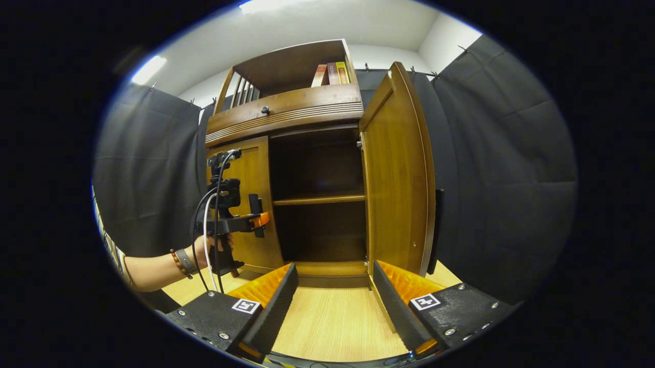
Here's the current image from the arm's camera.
Prompt: Please tell me the depth of the point at [309, 266] as seen from the camera. Measure in centimeters.
Response: It's about 52.9cm away.

Prompt: Would the point at [275, 114] be farther from the viewpoint than the books at [331, 74]? Reply YES or NO. Answer "null" if you can't see it.
Response: NO

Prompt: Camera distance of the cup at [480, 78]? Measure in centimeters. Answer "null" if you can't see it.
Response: null

